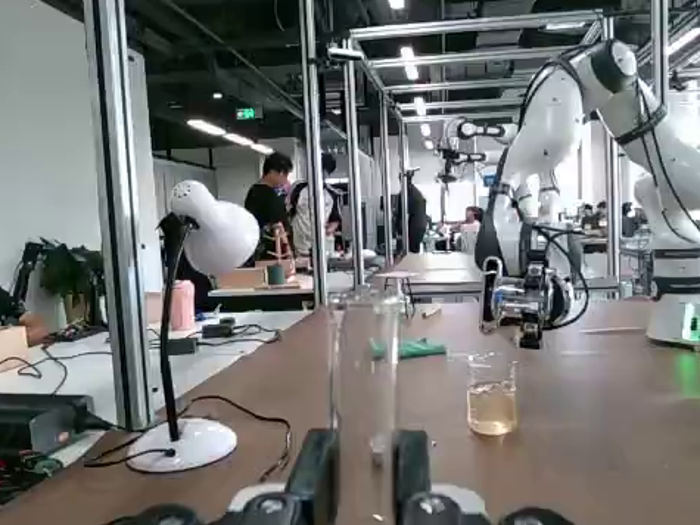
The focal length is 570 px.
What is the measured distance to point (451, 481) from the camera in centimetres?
62.8

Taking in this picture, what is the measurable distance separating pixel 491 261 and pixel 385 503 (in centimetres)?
97.9

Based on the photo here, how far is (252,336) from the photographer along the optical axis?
5.217 ft

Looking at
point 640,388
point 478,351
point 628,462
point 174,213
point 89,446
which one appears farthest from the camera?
point 478,351

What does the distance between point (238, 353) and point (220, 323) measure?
13.39 inches

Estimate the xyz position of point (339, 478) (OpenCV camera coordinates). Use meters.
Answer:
(-0.002, 0.053, 0.140)

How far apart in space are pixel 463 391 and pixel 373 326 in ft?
2.825

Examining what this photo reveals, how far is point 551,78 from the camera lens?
1.075 metres

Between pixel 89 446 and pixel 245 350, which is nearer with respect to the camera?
pixel 89 446

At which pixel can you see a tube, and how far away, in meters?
[367, 370], 0.140 meters

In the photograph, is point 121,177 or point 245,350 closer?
point 121,177

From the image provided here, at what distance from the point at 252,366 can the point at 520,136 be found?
72.8 cm

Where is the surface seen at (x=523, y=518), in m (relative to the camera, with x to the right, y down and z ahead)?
(0.032, 0.047, 0.102)

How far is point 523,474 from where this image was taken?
63.4 centimetres

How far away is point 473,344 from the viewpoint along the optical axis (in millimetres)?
1309

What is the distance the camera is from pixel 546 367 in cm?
106.8

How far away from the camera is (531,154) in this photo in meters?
1.074

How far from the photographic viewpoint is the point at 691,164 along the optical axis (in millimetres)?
1105
